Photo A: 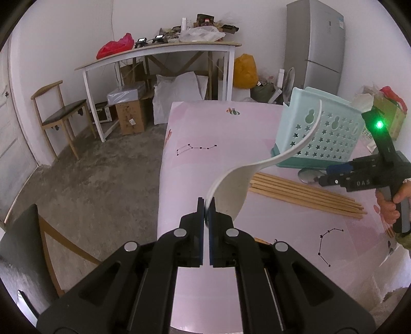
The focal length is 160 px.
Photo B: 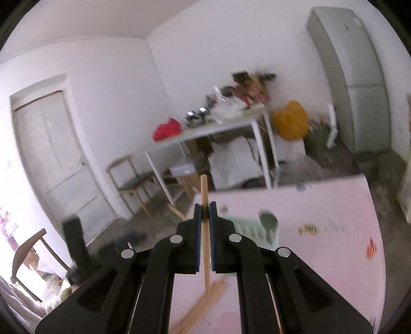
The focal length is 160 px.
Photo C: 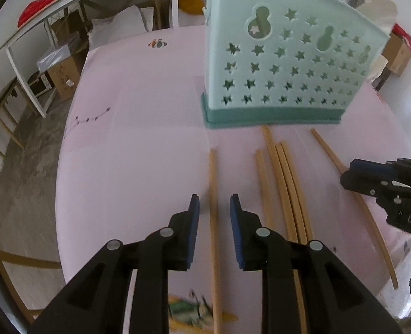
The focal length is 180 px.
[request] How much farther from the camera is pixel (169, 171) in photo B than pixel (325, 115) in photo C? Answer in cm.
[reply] 208.5 cm
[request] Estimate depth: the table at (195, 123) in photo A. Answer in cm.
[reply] 39.0 cm
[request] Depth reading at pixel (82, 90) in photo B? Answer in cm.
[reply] 134.1 cm
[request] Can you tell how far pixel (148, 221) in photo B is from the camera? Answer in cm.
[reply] 156.9 cm
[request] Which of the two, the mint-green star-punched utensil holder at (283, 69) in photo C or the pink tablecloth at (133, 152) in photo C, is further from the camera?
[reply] the pink tablecloth
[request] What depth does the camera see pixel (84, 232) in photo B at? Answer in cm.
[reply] 144.9 cm
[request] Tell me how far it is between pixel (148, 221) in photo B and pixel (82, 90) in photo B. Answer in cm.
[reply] 179.5 cm
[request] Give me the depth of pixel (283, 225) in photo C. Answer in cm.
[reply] 12.3 cm
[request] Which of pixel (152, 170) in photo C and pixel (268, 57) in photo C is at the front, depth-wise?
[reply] pixel (268, 57) in photo C
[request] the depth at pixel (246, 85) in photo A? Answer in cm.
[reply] 154.8 cm
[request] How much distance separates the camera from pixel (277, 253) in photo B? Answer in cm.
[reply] 6.2 cm
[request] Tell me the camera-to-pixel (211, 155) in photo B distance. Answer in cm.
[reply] 157.8 cm
